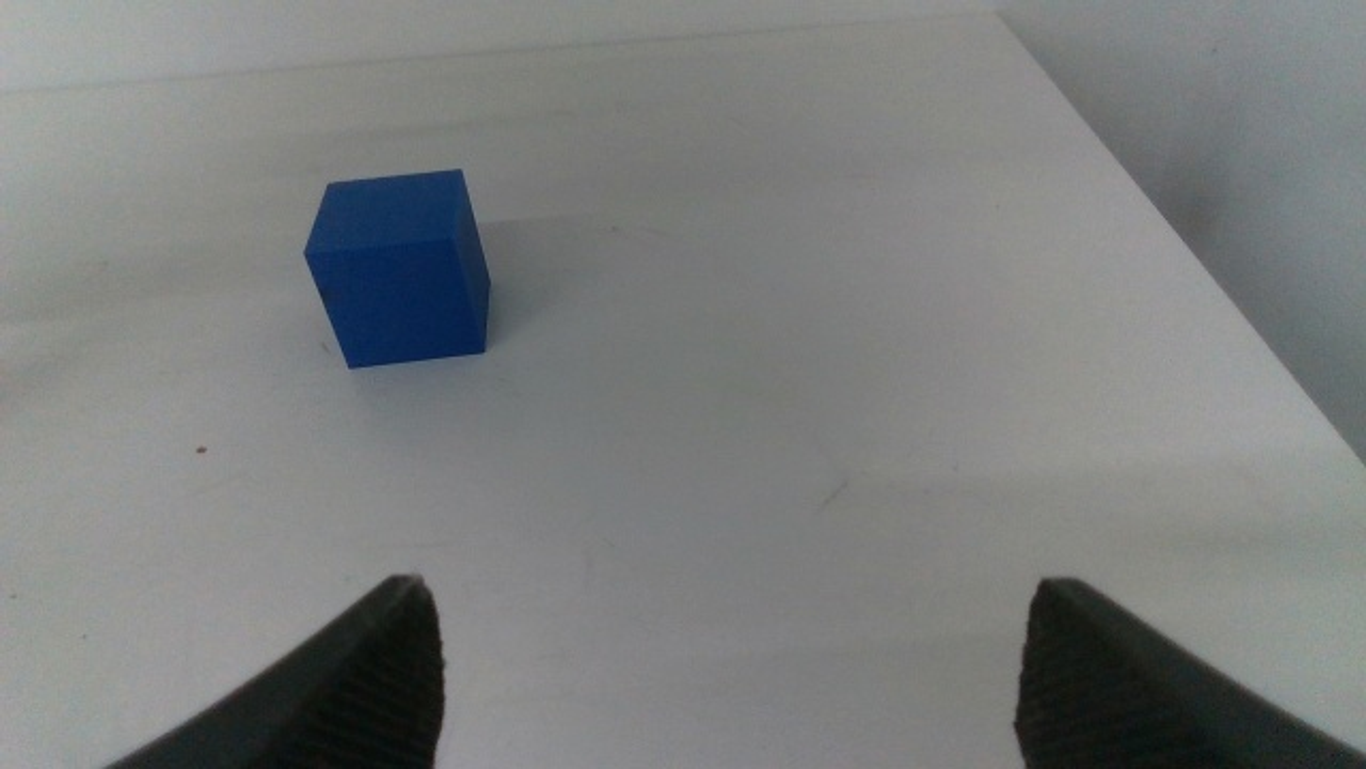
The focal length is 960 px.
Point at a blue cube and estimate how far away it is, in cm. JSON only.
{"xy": [391, 253], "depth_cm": 33.8}
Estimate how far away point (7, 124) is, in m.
0.56
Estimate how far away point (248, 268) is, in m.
0.43
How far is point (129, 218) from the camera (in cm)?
46.5
